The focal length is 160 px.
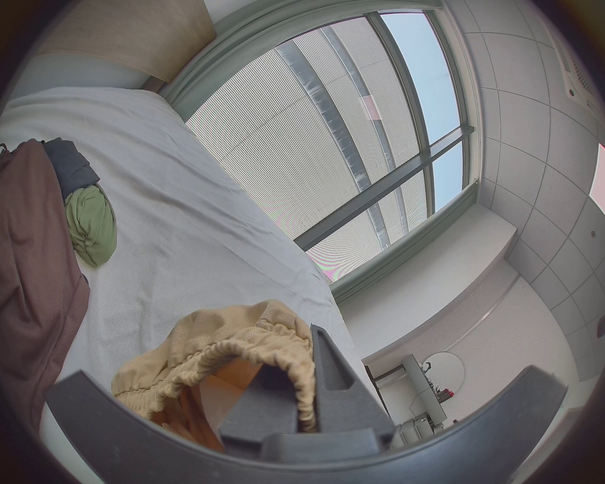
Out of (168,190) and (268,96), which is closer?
(168,190)

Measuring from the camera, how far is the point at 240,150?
1011mm

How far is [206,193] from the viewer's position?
0.56m

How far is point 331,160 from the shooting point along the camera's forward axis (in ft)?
4.07

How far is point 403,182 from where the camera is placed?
1.37 meters

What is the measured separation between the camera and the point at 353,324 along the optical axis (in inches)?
74.49

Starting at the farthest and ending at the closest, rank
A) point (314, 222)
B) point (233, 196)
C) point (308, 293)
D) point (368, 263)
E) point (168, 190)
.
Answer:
point (368, 263), point (314, 222), point (308, 293), point (233, 196), point (168, 190)

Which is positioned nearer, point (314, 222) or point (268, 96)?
point (268, 96)

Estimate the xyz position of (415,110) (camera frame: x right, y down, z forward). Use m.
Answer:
(1.043, -1.212, 1.048)

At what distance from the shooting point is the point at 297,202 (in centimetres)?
139.1

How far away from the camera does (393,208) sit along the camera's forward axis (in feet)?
5.21

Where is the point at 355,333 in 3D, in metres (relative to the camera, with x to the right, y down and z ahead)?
(0.667, 1.127, 1.818)

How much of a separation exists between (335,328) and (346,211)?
3.302 ft

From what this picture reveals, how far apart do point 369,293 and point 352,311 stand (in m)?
0.32

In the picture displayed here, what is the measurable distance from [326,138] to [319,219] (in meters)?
0.73

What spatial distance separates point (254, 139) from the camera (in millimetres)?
995

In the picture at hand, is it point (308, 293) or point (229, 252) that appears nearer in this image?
point (229, 252)

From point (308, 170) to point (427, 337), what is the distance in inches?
102.75

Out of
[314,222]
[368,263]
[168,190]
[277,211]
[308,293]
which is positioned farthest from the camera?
[368,263]

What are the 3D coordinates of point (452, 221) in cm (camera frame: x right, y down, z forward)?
(213.0, -29.1, 180.7)

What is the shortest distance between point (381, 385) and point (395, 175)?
8.500 ft

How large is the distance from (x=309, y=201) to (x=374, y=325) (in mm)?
1638

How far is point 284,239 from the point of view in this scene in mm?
1187
